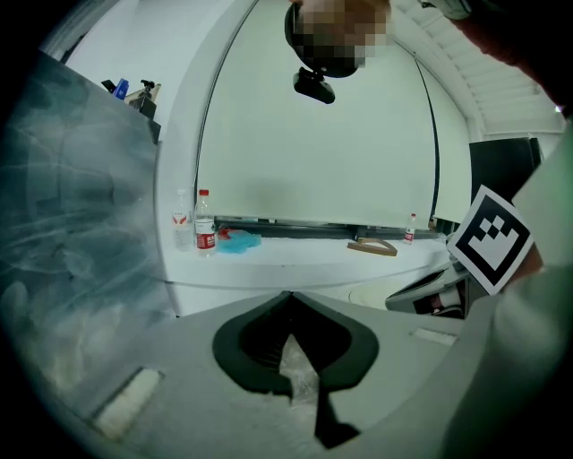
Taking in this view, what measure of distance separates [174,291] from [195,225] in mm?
289

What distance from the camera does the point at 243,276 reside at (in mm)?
427

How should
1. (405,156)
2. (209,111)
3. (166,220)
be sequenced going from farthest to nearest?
(405,156) → (209,111) → (166,220)

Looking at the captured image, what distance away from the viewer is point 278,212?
611mm

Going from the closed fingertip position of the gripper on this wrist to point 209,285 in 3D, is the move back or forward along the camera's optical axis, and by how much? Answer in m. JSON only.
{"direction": "forward", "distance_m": 0.306}

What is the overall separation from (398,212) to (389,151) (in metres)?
0.399

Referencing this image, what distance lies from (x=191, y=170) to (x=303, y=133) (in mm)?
519

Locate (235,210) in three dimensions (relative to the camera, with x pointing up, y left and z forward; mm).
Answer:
(75, 230, 573)

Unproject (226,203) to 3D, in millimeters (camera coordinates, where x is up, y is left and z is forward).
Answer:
(106, 267, 559)

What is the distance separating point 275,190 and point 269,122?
31.3 cm

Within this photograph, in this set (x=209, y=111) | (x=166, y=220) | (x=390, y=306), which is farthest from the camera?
(x=209, y=111)

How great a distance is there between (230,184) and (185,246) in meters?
0.313

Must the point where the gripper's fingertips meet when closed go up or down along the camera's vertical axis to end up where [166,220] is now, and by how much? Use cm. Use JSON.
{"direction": "up", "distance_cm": 7.4}

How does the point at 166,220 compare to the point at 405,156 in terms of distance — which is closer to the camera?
the point at 166,220

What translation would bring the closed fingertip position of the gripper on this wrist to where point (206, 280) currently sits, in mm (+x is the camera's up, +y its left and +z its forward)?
(-130, 289, 298)

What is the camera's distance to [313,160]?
58.5 cm

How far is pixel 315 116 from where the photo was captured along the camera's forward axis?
1.747 ft

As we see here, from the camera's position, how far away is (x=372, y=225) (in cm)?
73.3

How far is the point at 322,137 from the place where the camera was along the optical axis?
0.564 meters

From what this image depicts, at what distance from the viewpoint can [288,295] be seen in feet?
0.323

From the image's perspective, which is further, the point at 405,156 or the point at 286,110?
the point at 405,156

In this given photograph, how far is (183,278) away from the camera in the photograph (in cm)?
39.2

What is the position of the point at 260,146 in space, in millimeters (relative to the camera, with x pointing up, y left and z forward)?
(350, 116, 530)

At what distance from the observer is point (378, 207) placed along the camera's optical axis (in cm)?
70.9

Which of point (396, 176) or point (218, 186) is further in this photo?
point (396, 176)

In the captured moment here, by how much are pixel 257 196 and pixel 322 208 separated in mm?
315

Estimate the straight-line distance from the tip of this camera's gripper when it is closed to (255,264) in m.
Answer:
0.345
